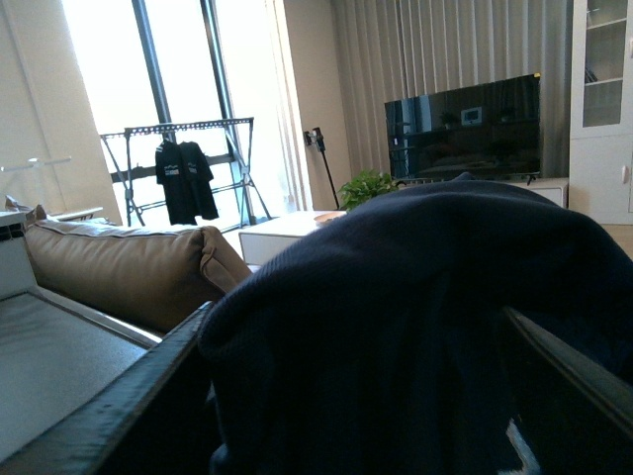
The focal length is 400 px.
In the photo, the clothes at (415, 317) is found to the right of the gripper.
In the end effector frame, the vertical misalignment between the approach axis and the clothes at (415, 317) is 0.3 centimeters down.
